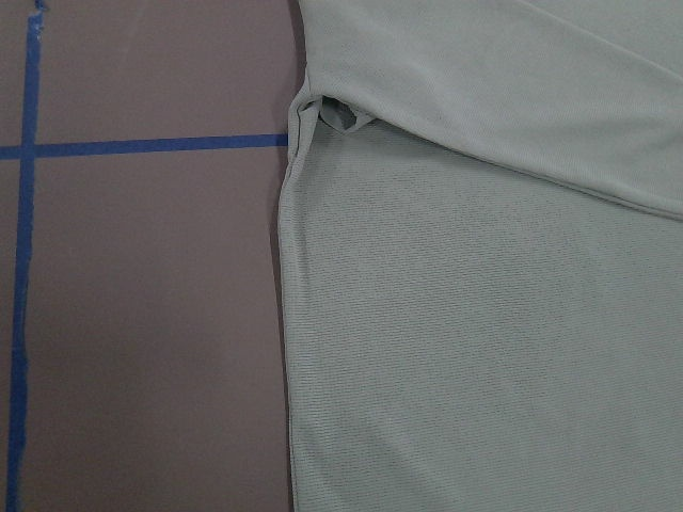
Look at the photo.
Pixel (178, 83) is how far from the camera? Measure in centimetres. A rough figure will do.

37 cm

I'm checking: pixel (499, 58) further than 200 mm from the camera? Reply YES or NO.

YES

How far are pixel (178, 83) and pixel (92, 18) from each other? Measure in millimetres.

86 mm

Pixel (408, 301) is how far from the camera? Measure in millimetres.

352 mm

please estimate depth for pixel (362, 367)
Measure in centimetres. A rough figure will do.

34 cm

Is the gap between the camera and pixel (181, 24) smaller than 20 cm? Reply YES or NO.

NO

